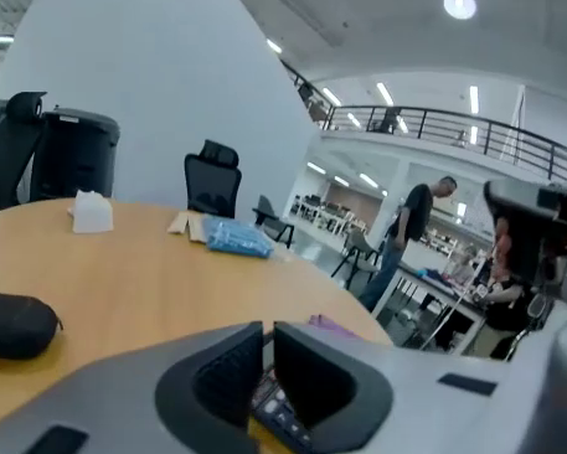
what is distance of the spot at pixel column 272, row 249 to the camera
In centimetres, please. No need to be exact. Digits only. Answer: 58
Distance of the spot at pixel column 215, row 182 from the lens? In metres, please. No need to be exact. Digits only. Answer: 1.38
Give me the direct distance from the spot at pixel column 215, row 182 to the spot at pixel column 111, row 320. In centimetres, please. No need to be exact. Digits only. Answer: 133
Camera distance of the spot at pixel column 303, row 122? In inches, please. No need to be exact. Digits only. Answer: 102
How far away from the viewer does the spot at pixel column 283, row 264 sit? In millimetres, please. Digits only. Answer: 571
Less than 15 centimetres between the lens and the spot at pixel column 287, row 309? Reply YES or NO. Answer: NO.
